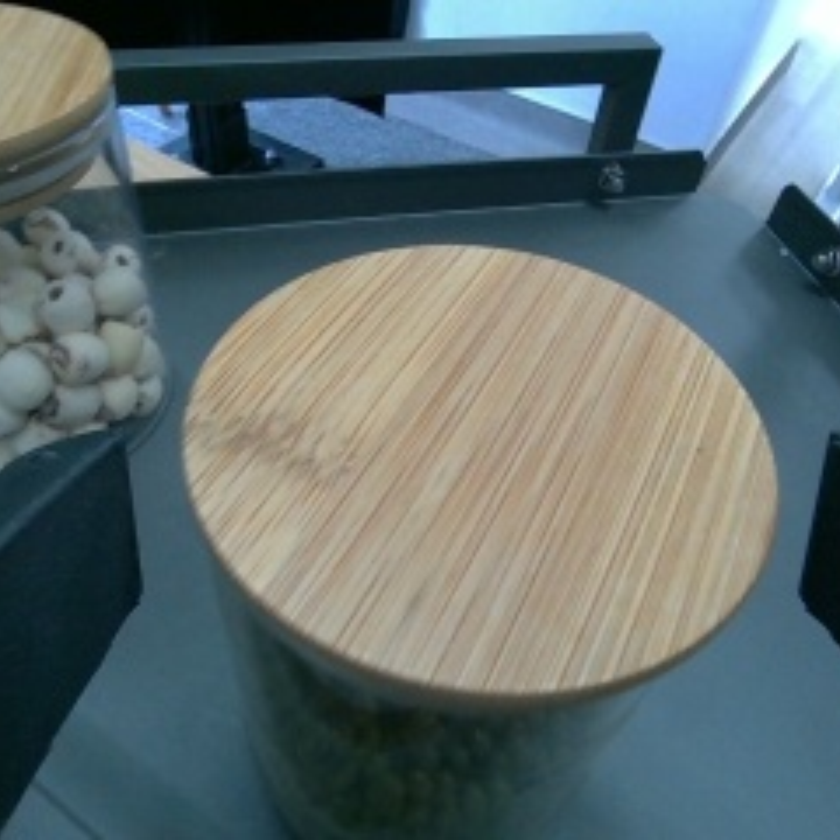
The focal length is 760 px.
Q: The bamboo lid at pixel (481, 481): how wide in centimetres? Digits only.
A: 6.4
